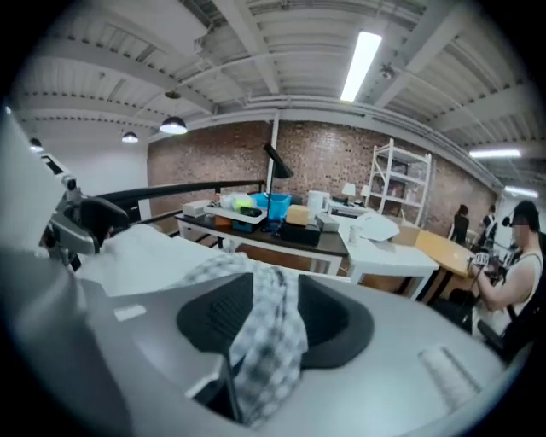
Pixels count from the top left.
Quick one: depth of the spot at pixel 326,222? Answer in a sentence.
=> The spot at pixel 326,222 is at a depth of 83.3 cm.
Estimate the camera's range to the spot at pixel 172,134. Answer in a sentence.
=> From where the picture was taken, the spot at pixel 172,134 is about 344.3 cm away.
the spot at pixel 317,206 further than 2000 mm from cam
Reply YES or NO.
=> NO
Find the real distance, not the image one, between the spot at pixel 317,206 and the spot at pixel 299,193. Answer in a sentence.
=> The distance separating the spot at pixel 317,206 and the spot at pixel 299,193 is roughly 169.1 cm.
